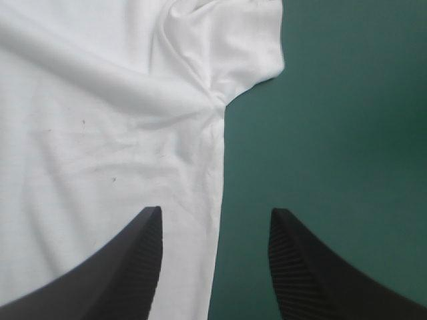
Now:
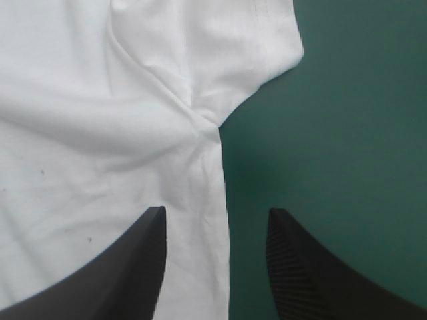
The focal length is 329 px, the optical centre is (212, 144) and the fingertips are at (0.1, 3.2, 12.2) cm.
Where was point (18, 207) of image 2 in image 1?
[58, 145]
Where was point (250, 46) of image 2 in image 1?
[252, 56]
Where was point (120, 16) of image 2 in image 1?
[175, 21]
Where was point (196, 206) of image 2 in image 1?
[201, 161]
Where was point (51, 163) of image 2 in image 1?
[92, 116]
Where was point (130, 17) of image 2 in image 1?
[179, 23]
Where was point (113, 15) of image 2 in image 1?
[169, 19]
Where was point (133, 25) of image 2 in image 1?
[180, 29]
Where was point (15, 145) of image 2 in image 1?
[65, 98]
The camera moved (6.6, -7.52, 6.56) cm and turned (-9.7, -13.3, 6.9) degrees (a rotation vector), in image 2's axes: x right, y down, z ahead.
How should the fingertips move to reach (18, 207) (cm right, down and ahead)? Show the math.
Match in image 1: (58, 145)
Lens distortion: small
Corrected for the turn = (58, 145) rotated by (9.7, 13.3, -6.9) degrees = (140, 104)
Shift in x = 140 - 18 = 122 px
Pixels from centre = 140 - 212 = -72 px
Depth = (focal length * move right - pixels from centre * move ahead) / shift = (329 * 6.6 - (-72) * 6.56) / 122 = (2171.4 - (-472.32)) / 122 = 2643.72 / 122 = 21.7 cm
Right of the camera = (x - centre x) * depth / focal length = (18 - 212) * 21.7 / 329 = -12.8 cm
Down from the camera = (y - centre y) * depth / focal length = (207 - 144) * 21.7 / 329 = 4.2 cm
From the fingertips = (right, down, depth) - fingertips = (-12.8, 4.2, 21.7) - (0.1, 3.2, 12.2) = (-12.9, 1.0, 9.5) cm
Between the fingers? no
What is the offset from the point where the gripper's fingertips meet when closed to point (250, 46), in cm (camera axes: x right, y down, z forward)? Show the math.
Match in image 1: (252, 56)
Lens distortion: small
Corrected for the turn = (252, 56) rotated by (9.7, 13.3, -6.9) degrees = (323, -24)
Shift in x = 323 - 250 = 73 px
Pixels from centre = 323 - 212 = 111 px
Depth = (focal length * move right - pixels from centre * move ahead) / shift = (329 * 6.6 - 111 * 6.56) / 73 = (2171.4 - 728.16) / 73 = 1443.24 / 73 = 19.8 cm
Right of the camera = (x - centre x) * depth / focal length = (250 - 212) * 19.8 / 329 = 2.3 cm
Down from the camera = (y - centre y) * depth / focal length = (46 - 144) * 19.8 / 329 = -5.9 cm
From the fingertips = (right, down, depth) - fingertips = (2.3, -5.9, 19.8) - (0.1, 3.2, 12.2) = (2.2, -9.1, 7.6) cm
Between the fingers? no
